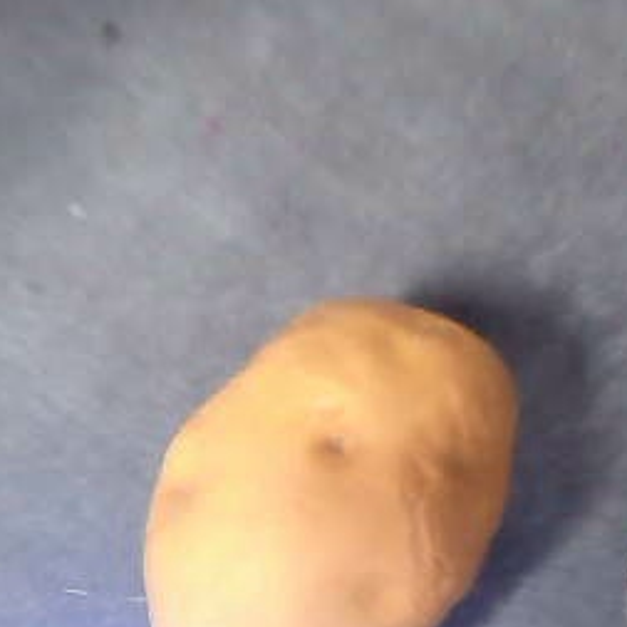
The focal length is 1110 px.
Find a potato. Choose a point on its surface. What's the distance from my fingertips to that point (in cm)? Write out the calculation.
Where the fingertips would meet: at (244, 566), depth: about 13.4 cm
Potato: at (330, 516), depth: about 19.6 cm
Ahead = object depth - fingertip depth = 19.6 - 13.4 = 6.2 cm
Right of the fingertips: about 1.5 cm
Down from the fingertips: about 0.3 cm
Total distance = sqrt(ahead^2 + right^2 + down^2) = sqrt(6.2^2 + 1.5^2 + 0.3^2) = 6.4 cm
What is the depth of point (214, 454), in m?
0.21
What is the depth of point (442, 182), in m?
0.26
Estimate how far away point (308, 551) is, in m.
0.20
